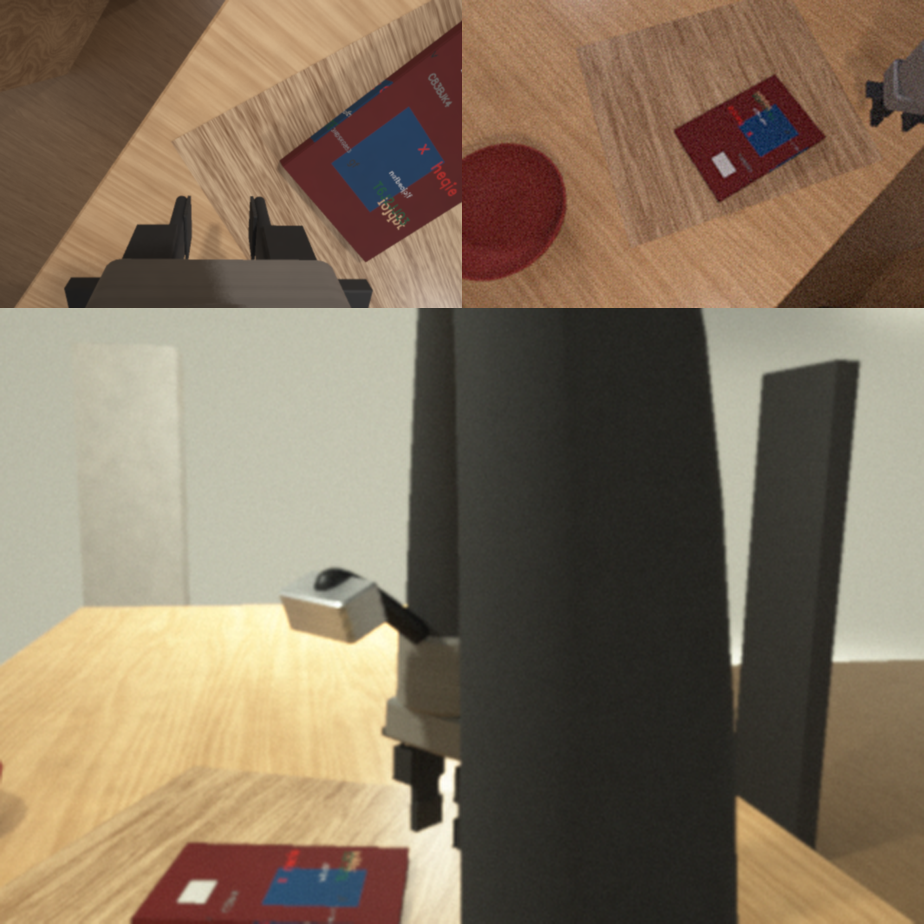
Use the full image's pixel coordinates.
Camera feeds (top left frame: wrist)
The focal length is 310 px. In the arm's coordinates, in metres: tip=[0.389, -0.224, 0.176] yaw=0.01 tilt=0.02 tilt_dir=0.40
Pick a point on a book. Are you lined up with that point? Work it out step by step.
Book: pixel (411, 140)
Where the gripper would land: (219, 153)
Gap right in the image ≈ 0.143 m
Gap up in the image ≈ 0.016 m
Image right, in the arm's axes = (cos(yaw), sin(yaw)) = (cos(0.01), sin(0.01)) = (1.000, 0.010)
Image up, in the arm's axes = (-sin(yaw), cos(yaw)) = (-0.010, 1.000)
Move = gap right · image right + gap up · image up = 0.143 · (1.000, 0.010) + 0.016 · (-0.010, 1.000) = (0.143, 0.017) m
Goal = tip + move = (0.389, -0.224) + (0.143, 0.017) = (0.532, -0.207) m
Length of the move = √(0.143² + 0.017²) = 0.144 m
Lined up (within 0.02 m)? 0.144 ≥ 0.02, so no
